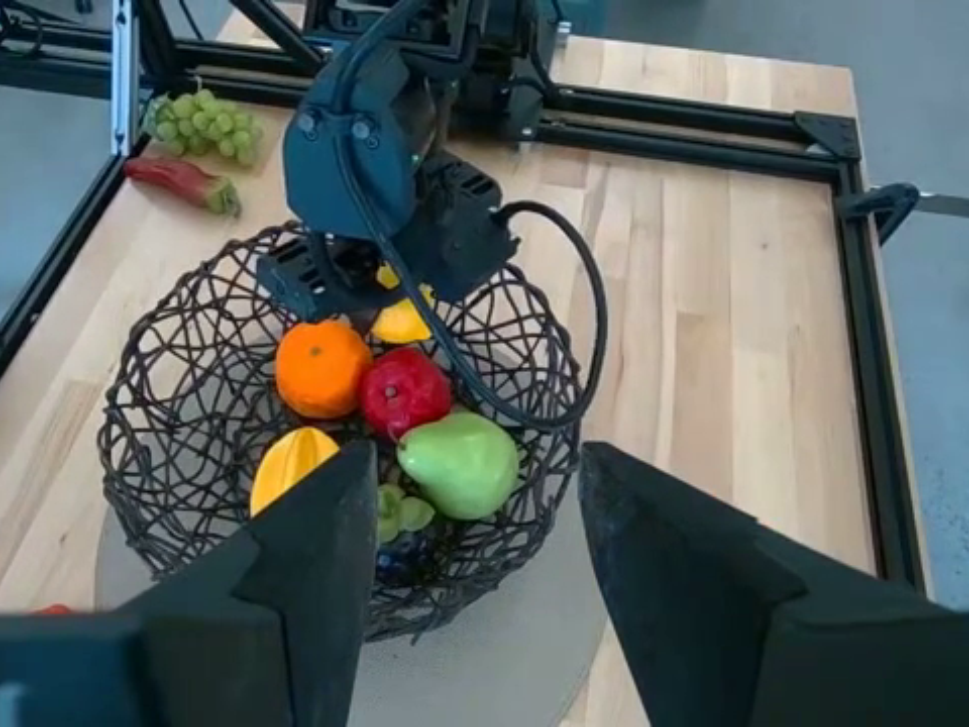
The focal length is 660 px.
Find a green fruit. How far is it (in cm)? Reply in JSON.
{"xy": [461, 465], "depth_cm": 42.9}
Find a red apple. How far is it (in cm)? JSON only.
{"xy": [404, 394], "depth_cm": 47.5}
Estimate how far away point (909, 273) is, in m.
1.526
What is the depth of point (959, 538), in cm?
121.8
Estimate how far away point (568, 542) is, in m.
0.484
